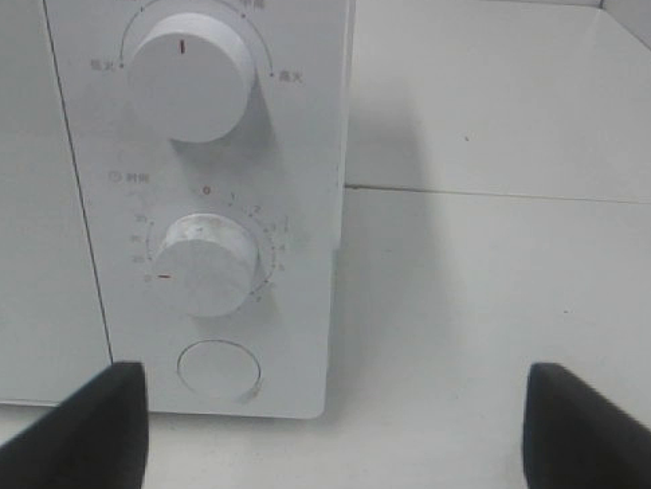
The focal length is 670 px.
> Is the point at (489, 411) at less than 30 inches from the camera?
Yes
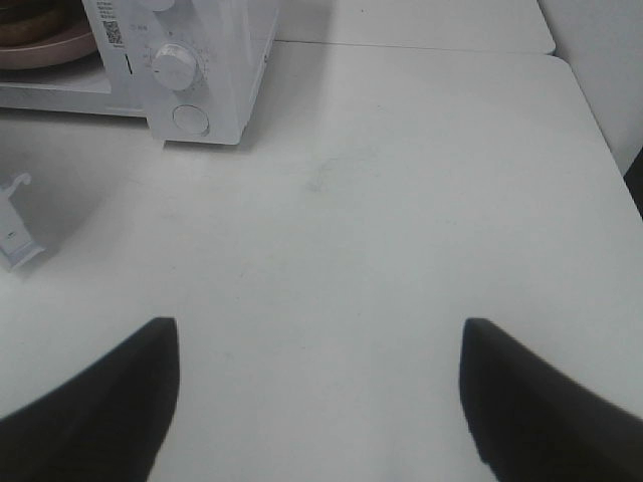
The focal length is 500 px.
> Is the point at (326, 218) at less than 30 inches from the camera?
Yes
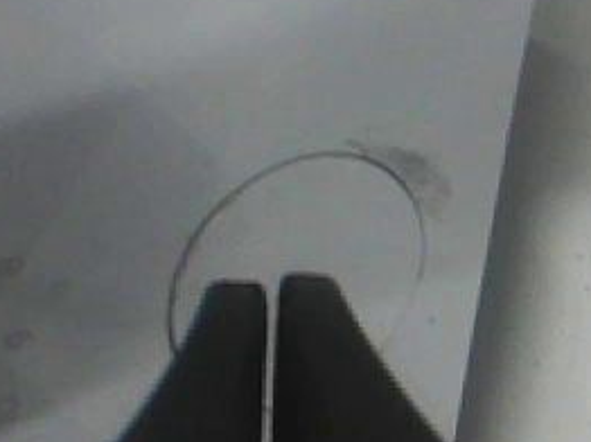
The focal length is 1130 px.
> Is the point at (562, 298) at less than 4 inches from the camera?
No
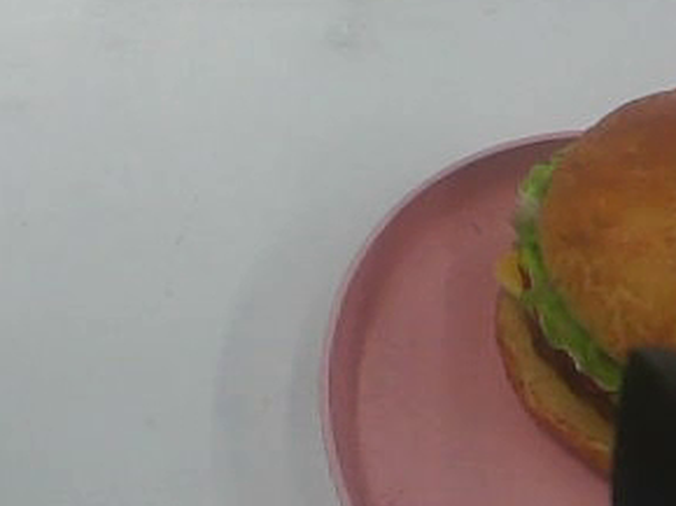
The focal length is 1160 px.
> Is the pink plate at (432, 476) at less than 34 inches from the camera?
Yes
